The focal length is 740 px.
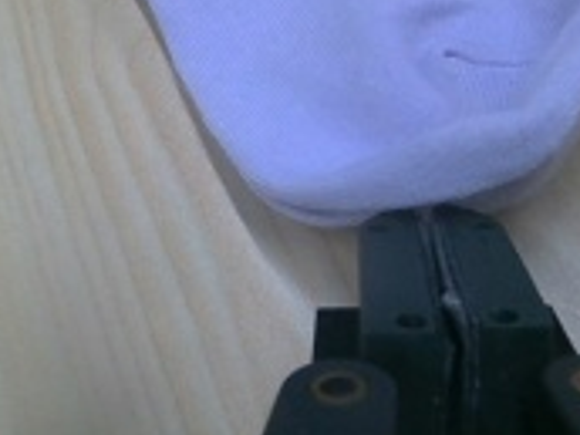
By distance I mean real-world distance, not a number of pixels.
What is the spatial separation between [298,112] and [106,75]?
0.047 metres

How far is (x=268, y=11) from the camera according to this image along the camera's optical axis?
13.1 cm

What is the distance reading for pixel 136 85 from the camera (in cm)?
13.9

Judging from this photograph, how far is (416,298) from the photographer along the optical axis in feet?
0.235

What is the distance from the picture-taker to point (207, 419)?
4.32 inches

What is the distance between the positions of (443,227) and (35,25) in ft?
0.331

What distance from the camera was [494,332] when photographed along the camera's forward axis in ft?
0.214

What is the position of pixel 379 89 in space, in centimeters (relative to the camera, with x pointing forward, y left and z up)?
(11.0, -1.4, 1.9)

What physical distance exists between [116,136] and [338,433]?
9.1cm

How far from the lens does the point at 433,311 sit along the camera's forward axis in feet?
0.228

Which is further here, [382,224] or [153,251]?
[153,251]

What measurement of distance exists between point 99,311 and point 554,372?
78 mm

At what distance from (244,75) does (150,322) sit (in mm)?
43

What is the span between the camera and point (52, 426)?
11.2 cm

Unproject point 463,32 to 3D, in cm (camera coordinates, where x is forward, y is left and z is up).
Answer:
(11.5, -2.8, 2.9)

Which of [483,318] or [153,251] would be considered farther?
[153,251]

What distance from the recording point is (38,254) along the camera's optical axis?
0.126 metres

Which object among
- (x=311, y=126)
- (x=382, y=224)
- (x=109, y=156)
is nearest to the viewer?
(x=382, y=224)

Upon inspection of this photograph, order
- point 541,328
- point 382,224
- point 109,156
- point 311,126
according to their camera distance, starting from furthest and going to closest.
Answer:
point 109,156
point 311,126
point 382,224
point 541,328

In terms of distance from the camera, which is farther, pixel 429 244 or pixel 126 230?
pixel 126 230

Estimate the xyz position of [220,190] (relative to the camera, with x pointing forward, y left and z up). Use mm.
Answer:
(127, 11, 5)

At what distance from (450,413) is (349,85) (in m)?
0.060

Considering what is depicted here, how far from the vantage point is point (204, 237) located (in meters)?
0.123
